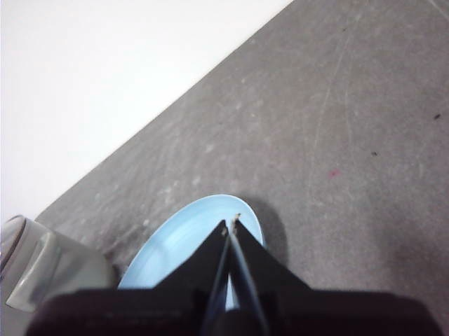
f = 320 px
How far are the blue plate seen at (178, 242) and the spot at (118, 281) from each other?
103 millimetres.
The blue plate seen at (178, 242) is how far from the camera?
368 millimetres.
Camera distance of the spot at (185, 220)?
369 millimetres.
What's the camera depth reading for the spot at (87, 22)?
684 millimetres.
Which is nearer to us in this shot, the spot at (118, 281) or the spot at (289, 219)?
The spot at (289, 219).
